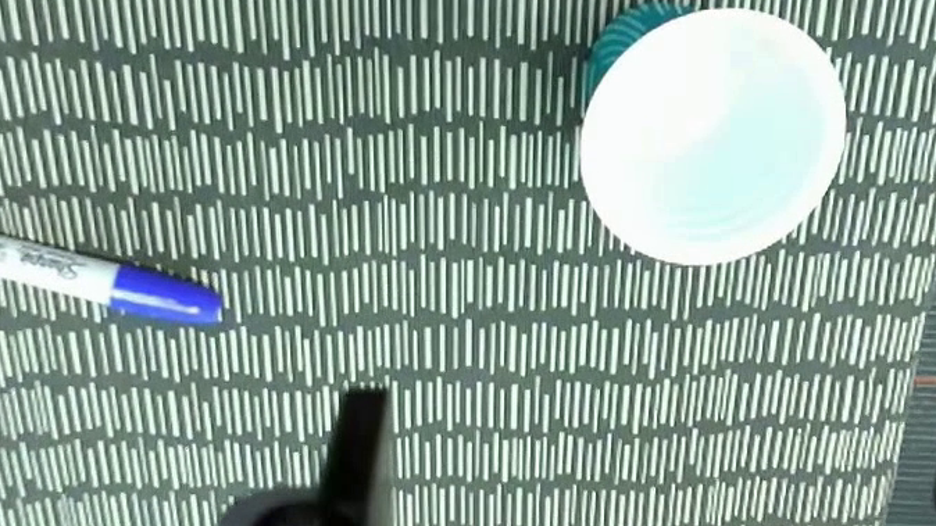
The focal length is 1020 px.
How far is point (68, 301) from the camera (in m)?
0.512
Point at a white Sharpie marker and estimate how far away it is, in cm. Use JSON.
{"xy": [127, 287], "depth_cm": 49.8}
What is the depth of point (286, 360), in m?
0.537
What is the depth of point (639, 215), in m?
0.393
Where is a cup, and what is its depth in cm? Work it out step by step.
Location: (714, 128)
Edge pixels: (582, 130), (845, 143)
Size in pixels = √((845 − 582)² + (143 − 130)²) = 263 px
Actual size ≈ 10.1 cm
Distance = focal length × actual size / size in pixels = 1020 × 10.1 / 263 = 39.2 cm
